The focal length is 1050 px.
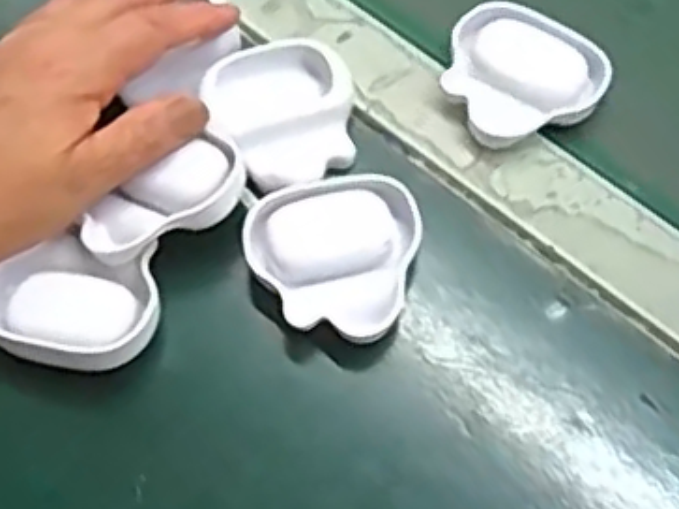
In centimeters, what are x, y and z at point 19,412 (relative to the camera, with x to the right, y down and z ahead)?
(-11.0, 5.4, 36.2)

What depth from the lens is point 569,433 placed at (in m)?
0.36

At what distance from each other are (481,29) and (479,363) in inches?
5.64

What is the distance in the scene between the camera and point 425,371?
1.229ft

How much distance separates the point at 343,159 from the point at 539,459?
13.4 cm

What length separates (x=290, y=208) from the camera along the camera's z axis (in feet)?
1.28

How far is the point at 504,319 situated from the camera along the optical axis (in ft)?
1.26

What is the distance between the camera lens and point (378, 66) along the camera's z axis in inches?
17.01

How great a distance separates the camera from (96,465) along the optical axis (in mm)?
360

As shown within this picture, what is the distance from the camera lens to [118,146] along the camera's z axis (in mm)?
372

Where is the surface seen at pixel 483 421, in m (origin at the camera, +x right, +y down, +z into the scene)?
(0.050, 0.058, 0.366)

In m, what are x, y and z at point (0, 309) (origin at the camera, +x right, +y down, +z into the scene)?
(-0.120, 0.019, 0.371)

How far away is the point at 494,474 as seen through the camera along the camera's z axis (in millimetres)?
358

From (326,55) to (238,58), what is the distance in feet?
0.11

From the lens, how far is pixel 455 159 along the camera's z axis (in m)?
0.41

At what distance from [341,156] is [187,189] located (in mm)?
61

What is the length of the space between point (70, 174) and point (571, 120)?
0.19 meters
